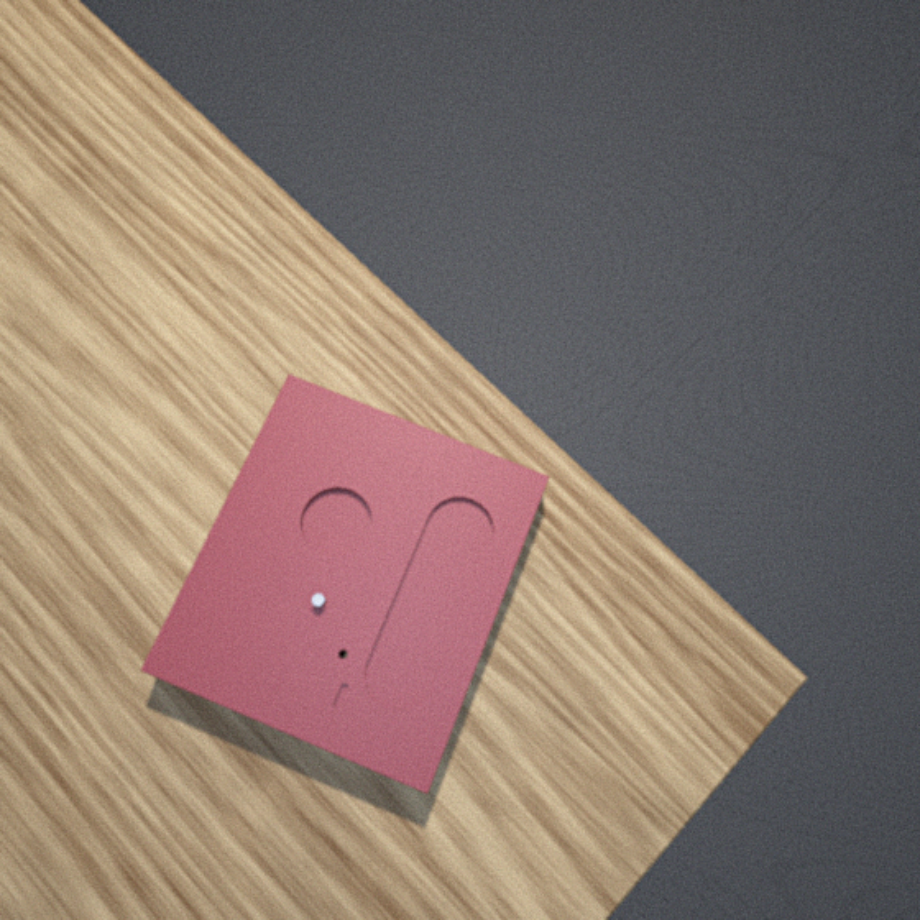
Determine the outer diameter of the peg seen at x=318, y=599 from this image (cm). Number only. 0.7
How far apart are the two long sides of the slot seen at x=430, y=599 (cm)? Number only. 4.3
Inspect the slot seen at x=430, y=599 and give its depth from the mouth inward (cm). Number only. 0.5
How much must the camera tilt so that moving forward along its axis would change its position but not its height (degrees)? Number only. 73
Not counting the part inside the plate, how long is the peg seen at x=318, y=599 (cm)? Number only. 0.8
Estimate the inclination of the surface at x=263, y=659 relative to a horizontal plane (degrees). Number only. 0
